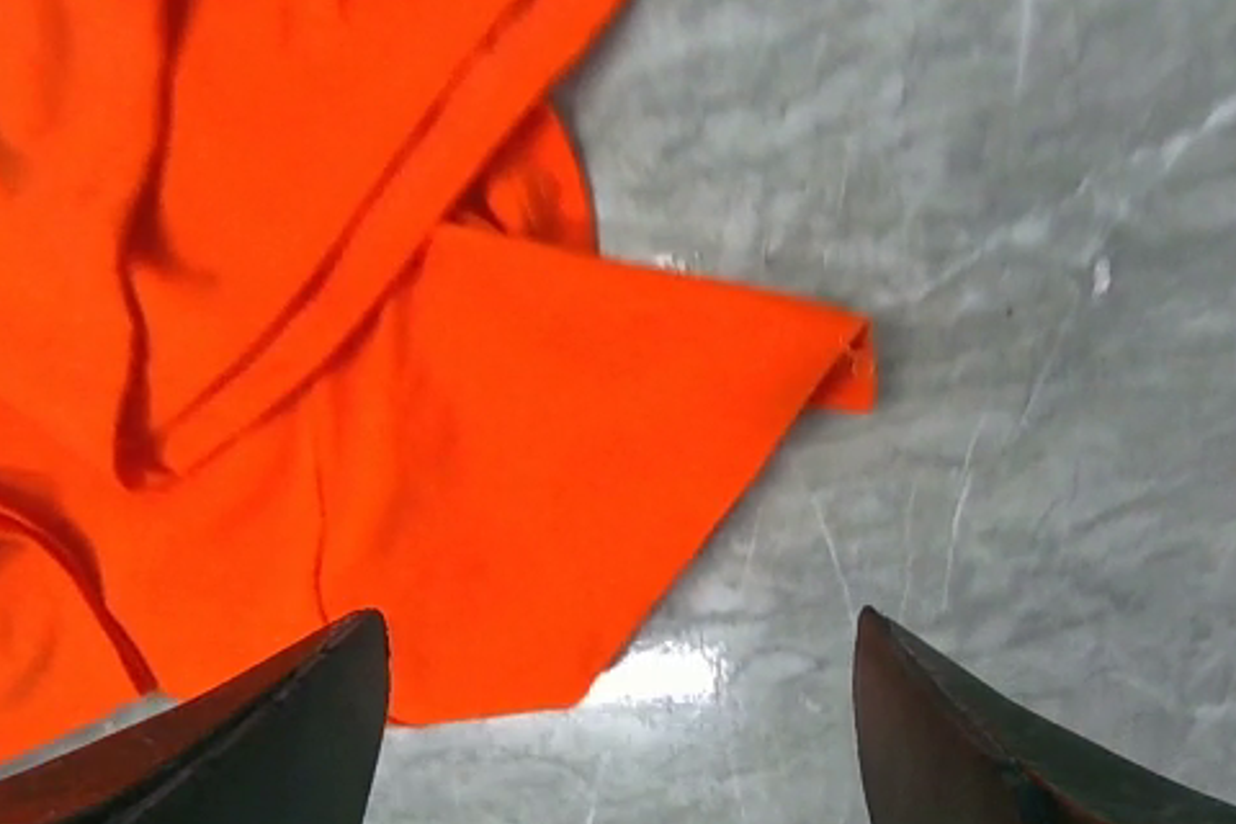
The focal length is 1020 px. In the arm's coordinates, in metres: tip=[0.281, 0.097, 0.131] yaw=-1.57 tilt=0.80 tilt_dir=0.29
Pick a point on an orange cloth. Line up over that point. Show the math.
Orange cloth: at (222, 330)
Where the gripper would land: (764, 532)
Offset right in the image ≈ -0.144 m
Offset up in the image ≈ 0.053 m
Image right, in the arm's axes = (cos(yaw), sin(yaw)) = (cos(-1.57), sin(-1.57)) = (0.001, -1.000)
Image up, in the arm's axes = (-sin(yaw), cos(yaw)) = (1.000, 0.001)
Move = offset right × image right + offset up × image up = -0.144 × (0.001, -1.000) + 0.053 × (1.000, 0.001) = (0.053, 0.144) m
New position = tip + move = (0.281, 0.097) + (0.053, 0.144) = (0.334, 0.241) m
Length of the move = √(0.053² + 0.144²) = 0.153 m
Already lined up (within 0.02 m)? 0.153 ≥ 0.02, so no
